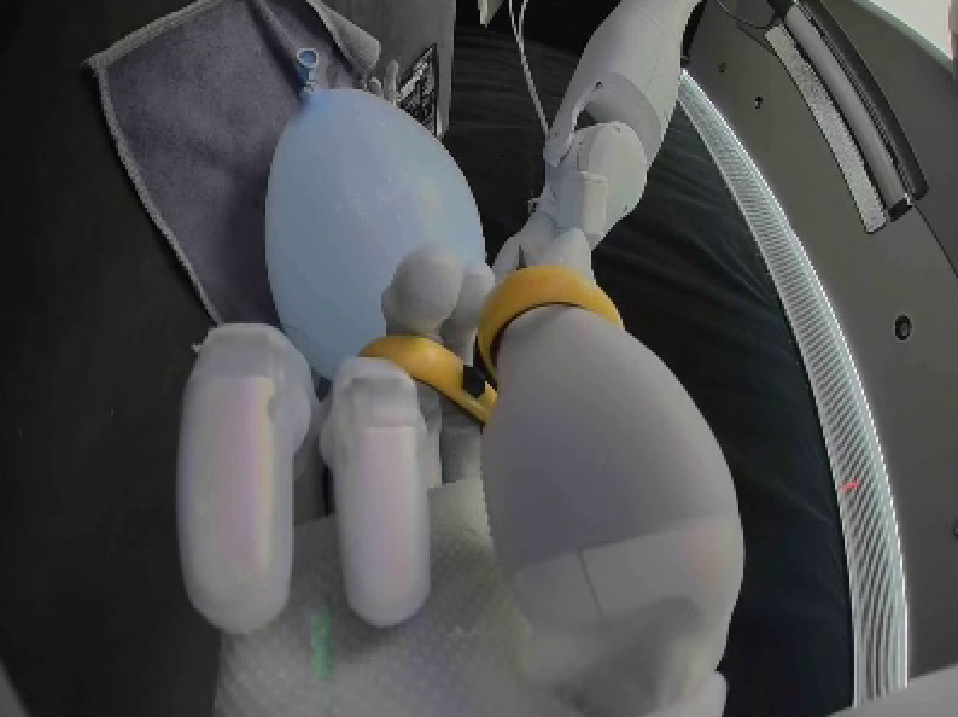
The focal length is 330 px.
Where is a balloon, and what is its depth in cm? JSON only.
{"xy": [358, 184], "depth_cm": 16.8}
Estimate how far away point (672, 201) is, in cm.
142.3
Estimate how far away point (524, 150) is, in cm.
135.6
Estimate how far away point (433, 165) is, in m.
0.197
